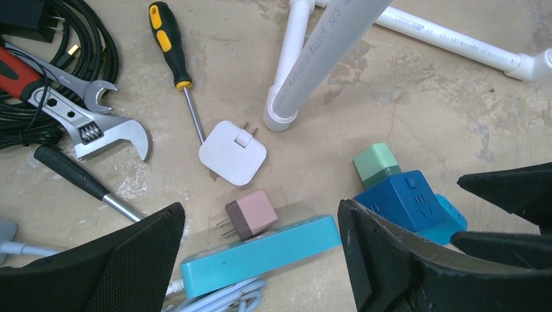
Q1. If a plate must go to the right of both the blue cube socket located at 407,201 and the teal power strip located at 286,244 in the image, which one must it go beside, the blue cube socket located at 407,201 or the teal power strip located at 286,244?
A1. the blue cube socket

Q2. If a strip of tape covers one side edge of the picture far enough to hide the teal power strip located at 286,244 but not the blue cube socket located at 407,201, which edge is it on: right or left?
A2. left

